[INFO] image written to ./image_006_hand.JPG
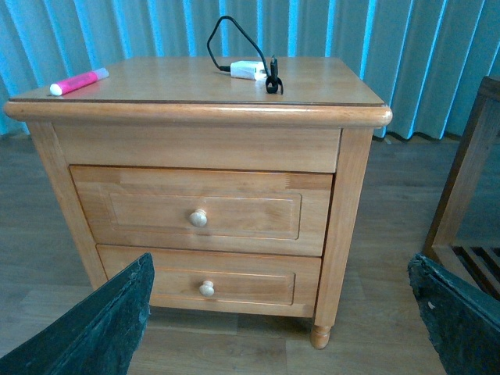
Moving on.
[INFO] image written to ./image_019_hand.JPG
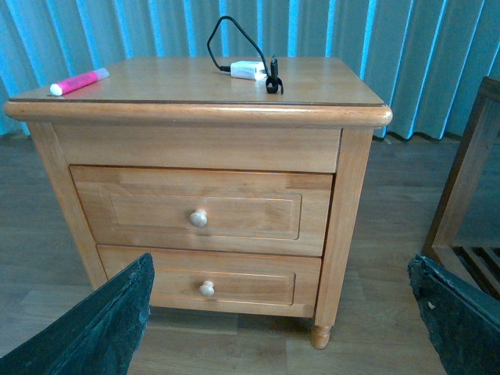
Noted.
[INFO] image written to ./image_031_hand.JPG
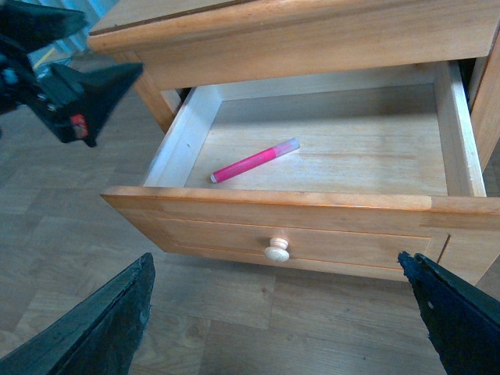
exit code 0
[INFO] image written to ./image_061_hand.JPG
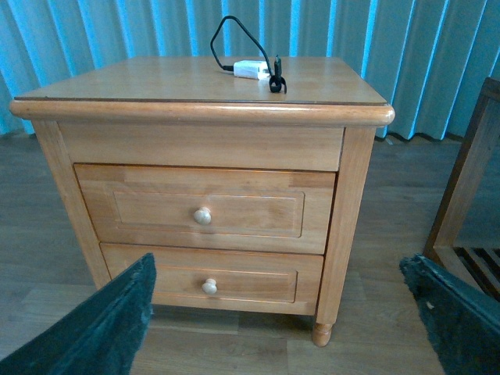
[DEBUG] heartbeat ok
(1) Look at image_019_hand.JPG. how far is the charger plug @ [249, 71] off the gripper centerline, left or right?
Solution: 12mm to the left
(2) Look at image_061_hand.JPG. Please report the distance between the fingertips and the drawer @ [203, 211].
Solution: 354mm
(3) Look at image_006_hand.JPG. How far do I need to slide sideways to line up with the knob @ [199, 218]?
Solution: 82mm to the left
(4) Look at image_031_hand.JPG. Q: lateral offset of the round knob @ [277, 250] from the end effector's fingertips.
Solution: 18mm to the right
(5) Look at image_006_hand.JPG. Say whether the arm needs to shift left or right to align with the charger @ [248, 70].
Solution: left
